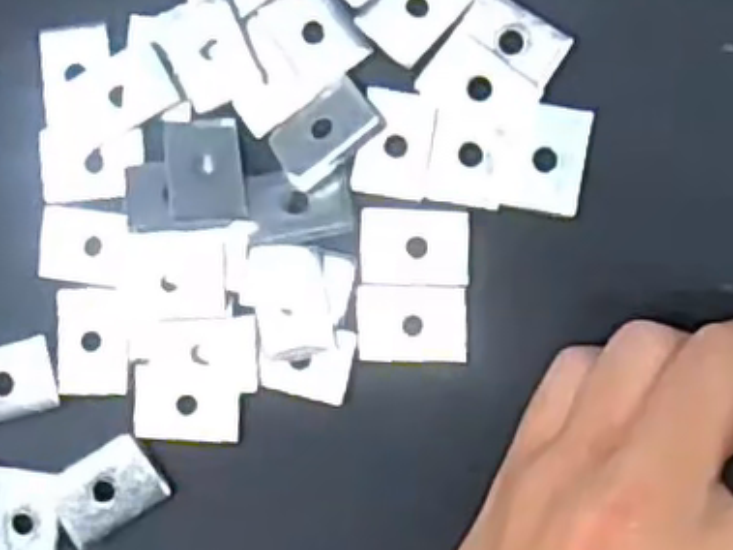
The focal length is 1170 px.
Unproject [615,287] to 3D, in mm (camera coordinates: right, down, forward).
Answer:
(65, 3, 304)

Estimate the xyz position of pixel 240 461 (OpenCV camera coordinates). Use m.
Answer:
(-0.033, 0.049, 0.316)

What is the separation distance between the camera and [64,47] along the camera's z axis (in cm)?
31.5

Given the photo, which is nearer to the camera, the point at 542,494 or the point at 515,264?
the point at 542,494

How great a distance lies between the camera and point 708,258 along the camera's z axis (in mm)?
303

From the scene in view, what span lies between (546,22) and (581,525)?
4.93 inches

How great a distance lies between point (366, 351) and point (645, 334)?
72 millimetres

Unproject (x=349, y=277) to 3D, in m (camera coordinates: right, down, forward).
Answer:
(-0.004, 0.001, 0.309)

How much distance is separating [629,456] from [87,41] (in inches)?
6.93

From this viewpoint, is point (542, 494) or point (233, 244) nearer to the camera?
point (542, 494)

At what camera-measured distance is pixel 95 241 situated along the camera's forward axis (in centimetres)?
31.7

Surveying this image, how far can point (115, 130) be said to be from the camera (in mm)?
313

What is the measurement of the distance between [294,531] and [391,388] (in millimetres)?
45

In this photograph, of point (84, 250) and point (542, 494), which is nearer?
point (542, 494)

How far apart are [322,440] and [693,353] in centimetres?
9.9

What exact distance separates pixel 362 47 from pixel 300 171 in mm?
37

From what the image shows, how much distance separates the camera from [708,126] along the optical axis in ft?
0.986

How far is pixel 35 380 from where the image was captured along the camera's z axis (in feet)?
1.055

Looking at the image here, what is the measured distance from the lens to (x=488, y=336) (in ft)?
1.003

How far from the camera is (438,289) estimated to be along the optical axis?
0.307m

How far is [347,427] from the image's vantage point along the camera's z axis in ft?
1.021
